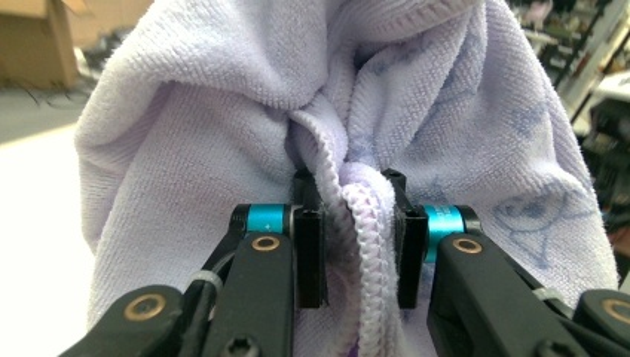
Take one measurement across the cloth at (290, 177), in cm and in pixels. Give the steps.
Real size ≈ 16.1 cm
Edges: (82, 177), (587, 177)
Size in pixels = 587 - 82 = 505 px
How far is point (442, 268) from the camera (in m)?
0.070
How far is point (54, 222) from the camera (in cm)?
25.6
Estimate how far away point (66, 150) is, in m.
0.339
